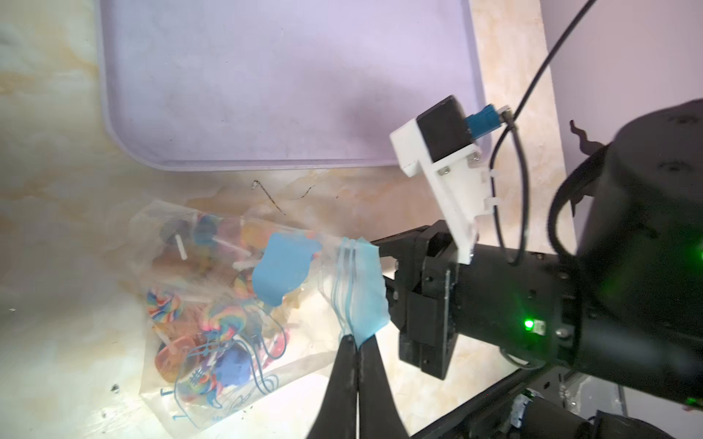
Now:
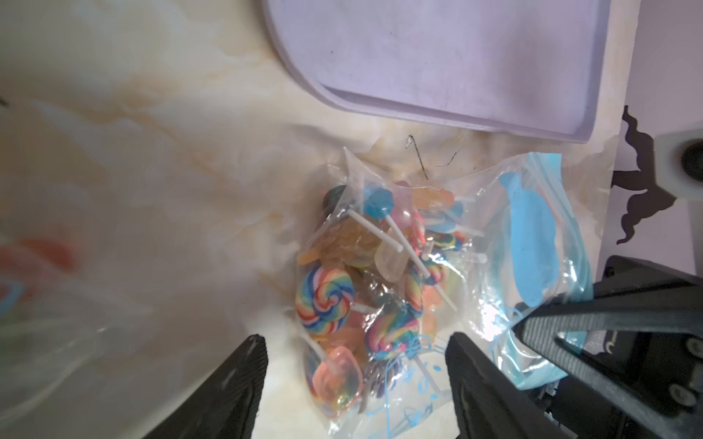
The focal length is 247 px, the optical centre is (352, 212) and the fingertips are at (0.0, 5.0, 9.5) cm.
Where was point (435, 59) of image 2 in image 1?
[270, 125]
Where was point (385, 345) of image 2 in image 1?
[212, 326]
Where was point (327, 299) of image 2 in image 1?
[163, 296]
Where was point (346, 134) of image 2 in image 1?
[191, 186]
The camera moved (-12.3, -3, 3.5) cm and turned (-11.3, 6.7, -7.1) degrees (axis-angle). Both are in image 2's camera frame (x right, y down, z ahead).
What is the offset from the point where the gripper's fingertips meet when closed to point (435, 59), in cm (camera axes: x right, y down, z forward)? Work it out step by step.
In image 1: (270, 125)
Lens distortion: small
Without the rotation = (270, 125) rotated by (11.3, -6.7, 7.1) degrees = (243, 46)
Disparity in x = 243 - 435 = -192 px
Pixels from centre = 243 - 352 = -109 px
Depth = (focal length * move right - pixels from centre * move ahead) / disparity = (247 * (-12.3) - (-109) * 3.5) / (-192) = (-3038.1 - (-381.5)) / (-192) = -2656.6 / (-192) = 13.8 cm
Right of the camera ≈ 4.6 cm
Down from the camera ≈ -8.0 cm
Offset = (right, down, depth) - fingertips = (4.6, -8.0, 13.8) - (0.0, 5.0, 9.5) = (4.6, -13.0, 4.3) cm
Is that point where the fingertips would close? no
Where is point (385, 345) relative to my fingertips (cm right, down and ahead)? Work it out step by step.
In image 1: (212, 326)
Lens distortion: small
Without the rotation = (212, 326) rotated by (11.3, -6.7, 7.1) degrees = (171, 258)
Disparity in x = 171 - 385 = -214 px
Pixels from centre = 171 - 352 = -181 px
Depth = (focal length * move right - pixels from centre * move ahead) / disparity = (247 * (-12.3) - (-181) * 3.5) / (-214) = (-3038.1 - (-633.5)) / (-214) = -2404.6 / (-214) = 11.2 cm
Right of the camera ≈ 1.5 cm
Down from the camera ≈ 5.6 cm
Offset = (right, down, depth) - fingertips = (1.5, 5.6, 11.2) - (0.0, 5.0, 9.5) = (1.5, 0.6, 1.7) cm
Is that point where the fingertips would close? maybe
